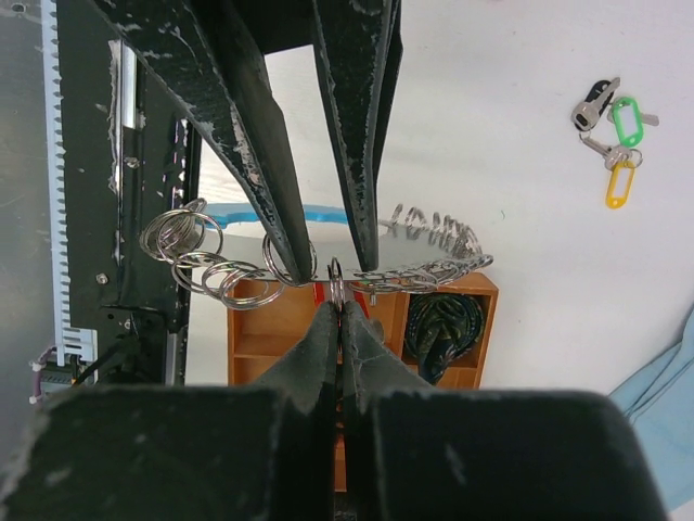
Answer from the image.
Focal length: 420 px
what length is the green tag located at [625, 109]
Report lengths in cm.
around 4.9 centimeters
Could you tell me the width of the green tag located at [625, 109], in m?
Approximately 0.024 meters.
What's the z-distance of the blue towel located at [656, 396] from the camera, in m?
0.480 meters from the camera.
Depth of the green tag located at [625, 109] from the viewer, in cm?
I'd estimate 40.2 centimeters.
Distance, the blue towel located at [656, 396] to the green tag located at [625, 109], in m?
Somewhere around 0.323 meters.
